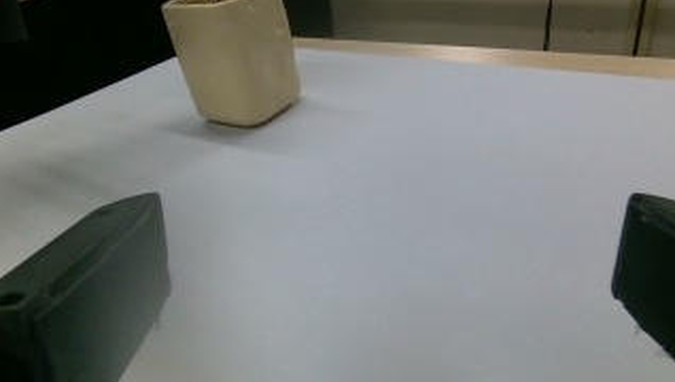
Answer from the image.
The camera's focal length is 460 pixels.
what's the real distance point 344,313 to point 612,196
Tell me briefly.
Estimated: 0.164 m.
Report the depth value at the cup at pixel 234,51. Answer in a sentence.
It's 0.370 m away.
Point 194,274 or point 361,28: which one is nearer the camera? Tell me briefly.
Point 194,274.
